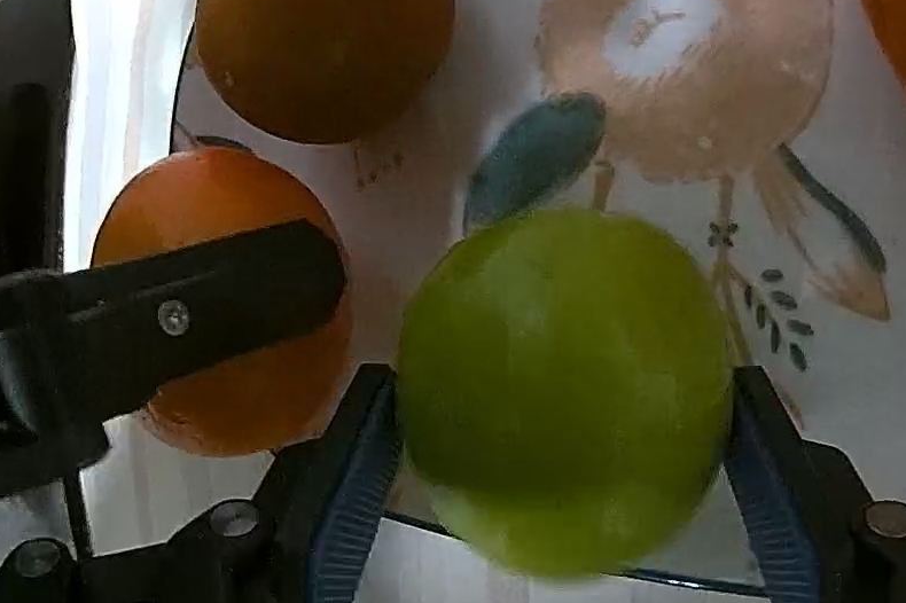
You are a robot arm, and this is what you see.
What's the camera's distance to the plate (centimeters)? Estimated at 13.9cm.
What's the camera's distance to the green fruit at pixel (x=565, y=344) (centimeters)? Estimated at 9.1cm.
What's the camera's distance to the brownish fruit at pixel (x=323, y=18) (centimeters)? Estimated at 12.1cm.
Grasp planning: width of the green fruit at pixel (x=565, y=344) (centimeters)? About 4.9cm across.
